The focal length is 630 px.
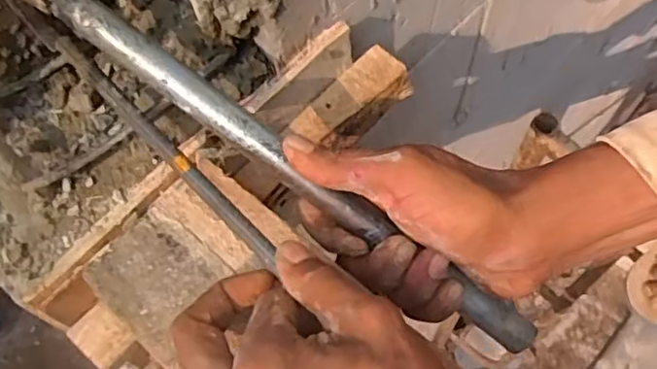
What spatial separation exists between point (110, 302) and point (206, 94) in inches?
4.56

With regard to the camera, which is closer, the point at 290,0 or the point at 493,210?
the point at 493,210

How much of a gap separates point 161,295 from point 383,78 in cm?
19.9

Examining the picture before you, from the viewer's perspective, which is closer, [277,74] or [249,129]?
[249,129]

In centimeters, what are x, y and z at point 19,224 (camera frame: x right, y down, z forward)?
(-16.6, 2.2, 33.8)

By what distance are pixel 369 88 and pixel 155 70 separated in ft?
0.500

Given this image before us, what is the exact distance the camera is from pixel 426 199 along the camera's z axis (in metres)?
0.282

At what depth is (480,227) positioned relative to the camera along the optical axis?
10.96 inches

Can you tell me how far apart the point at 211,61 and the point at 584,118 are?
190.4 centimetres

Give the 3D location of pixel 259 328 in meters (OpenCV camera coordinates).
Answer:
(-0.028, 0.058, 0.253)

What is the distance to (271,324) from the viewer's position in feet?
0.837

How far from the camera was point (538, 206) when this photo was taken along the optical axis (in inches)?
11.05

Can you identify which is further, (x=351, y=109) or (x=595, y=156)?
(x=351, y=109)

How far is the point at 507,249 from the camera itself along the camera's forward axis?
0.933 feet

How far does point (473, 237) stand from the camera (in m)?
0.280

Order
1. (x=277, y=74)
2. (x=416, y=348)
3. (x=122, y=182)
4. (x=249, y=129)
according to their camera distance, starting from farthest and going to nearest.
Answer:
(x=277, y=74), (x=122, y=182), (x=249, y=129), (x=416, y=348)

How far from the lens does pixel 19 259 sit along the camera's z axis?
1.104 ft

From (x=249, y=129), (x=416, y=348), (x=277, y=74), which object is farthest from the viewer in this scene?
(x=277, y=74)

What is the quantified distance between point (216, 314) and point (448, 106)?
1.595 ft

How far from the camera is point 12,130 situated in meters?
0.361

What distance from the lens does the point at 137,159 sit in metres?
0.350

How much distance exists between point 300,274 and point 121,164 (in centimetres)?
13.8

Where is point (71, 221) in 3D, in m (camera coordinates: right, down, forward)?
(-0.139, 0.020, 0.339)
